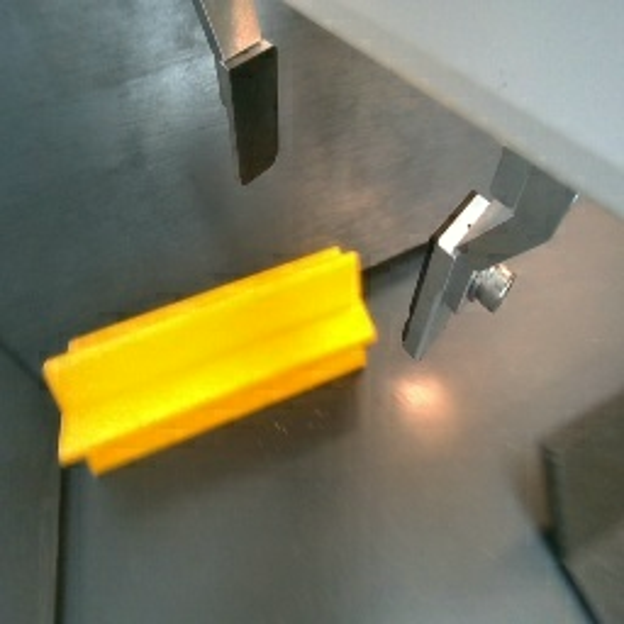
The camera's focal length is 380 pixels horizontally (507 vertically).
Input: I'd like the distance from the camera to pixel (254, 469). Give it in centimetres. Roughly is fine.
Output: 19 centimetres
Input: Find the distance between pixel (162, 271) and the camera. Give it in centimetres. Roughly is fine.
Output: 22 centimetres
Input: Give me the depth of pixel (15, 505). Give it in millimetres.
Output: 166 millimetres
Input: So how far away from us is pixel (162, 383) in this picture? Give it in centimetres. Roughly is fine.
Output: 18 centimetres
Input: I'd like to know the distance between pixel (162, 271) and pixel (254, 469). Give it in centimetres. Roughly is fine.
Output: 10 centimetres
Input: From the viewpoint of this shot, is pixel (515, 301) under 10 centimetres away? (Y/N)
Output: N
